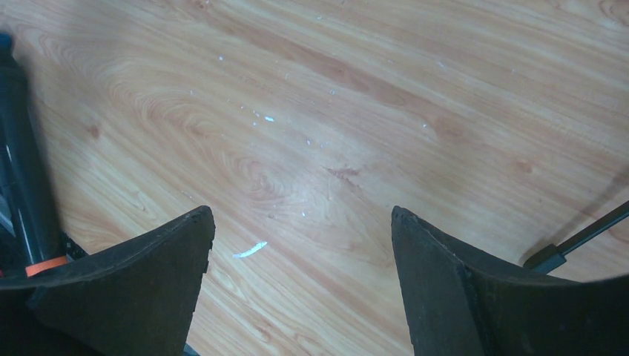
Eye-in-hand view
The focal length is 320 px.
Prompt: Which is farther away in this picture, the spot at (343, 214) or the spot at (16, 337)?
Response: The farther one is the spot at (343, 214).

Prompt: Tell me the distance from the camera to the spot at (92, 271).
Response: Its depth is about 0.074 m.

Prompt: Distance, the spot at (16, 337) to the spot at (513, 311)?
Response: About 0.088 m, straight-line.

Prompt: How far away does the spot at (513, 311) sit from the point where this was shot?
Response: The depth is 0.056 m.

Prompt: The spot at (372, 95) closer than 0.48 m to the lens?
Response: Yes

